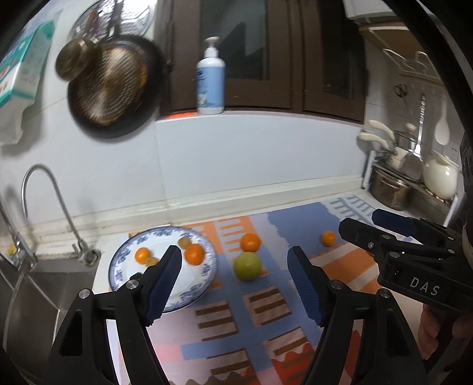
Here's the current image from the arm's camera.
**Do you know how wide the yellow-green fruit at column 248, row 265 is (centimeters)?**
Just about 4.7 cm.

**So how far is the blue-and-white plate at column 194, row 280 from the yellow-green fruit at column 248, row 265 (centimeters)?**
I'd say 9.5 cm.

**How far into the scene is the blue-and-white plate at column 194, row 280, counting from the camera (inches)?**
I'd estimate 11.1 in.

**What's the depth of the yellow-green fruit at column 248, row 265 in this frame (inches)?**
10.9 in from the camera.

